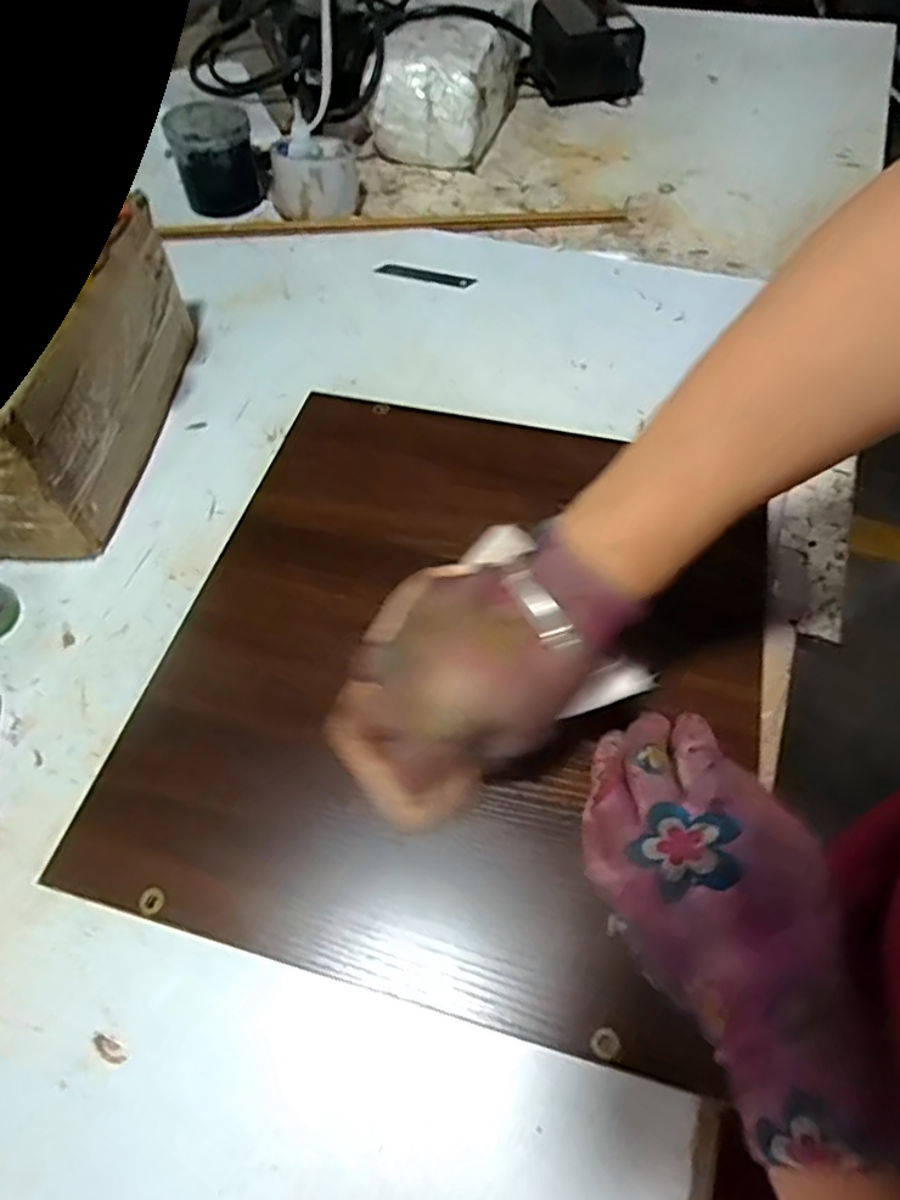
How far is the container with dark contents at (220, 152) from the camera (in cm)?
69.1
